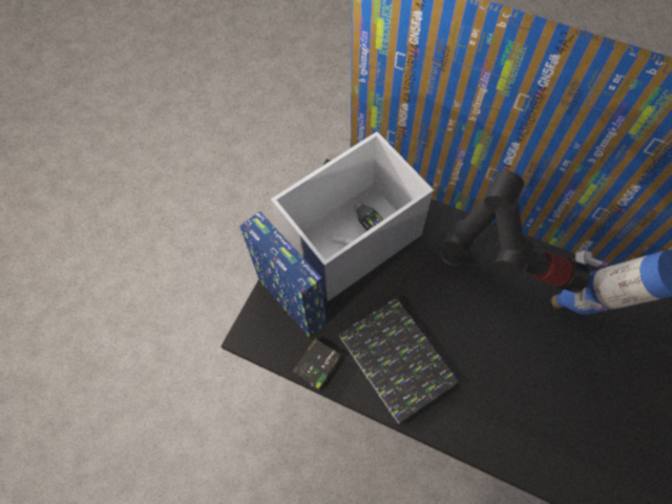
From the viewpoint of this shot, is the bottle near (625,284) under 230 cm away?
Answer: Yes
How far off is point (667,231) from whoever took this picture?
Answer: 152 cm
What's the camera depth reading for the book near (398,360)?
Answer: 133 cm
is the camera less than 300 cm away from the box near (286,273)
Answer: Yes
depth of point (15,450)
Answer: 200 cm
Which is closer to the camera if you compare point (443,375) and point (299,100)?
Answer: Point (443,375)
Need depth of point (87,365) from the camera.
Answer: 212 cm
